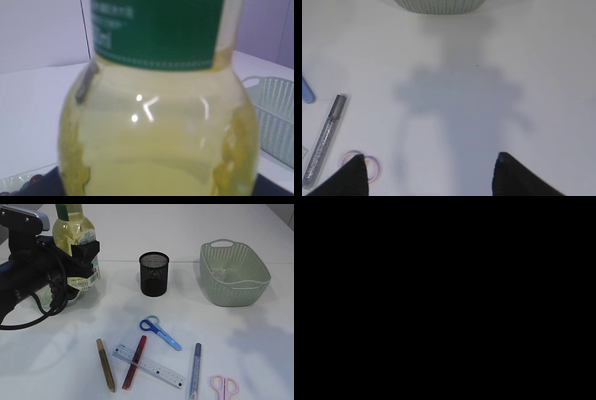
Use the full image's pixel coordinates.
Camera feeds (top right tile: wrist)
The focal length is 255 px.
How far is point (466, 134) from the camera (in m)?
0.342
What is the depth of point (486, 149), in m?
0.338
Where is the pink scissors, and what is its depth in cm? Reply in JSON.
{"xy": [377, 166], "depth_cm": 34.3}
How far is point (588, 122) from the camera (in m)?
0.335
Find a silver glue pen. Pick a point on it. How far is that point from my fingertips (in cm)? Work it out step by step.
Where the fingertips would meet: at (428, 160), depth ~ 12.1 cm
Silver glue pen: at (323, 143), depth ~ 34.1 cm
Forward = object depth - fingertip depth = 34.1 - 12.1 = 22.0 cm
Right of the fingertips ~ -14.1 cm
Down from the fingertips ~ 2.2 cm
Distance = sqrt(forward**2 + right**2 + down**2) = sqrt(22.0**2 + (-14.1)**2 + 2.2**2) = 26.2 cm
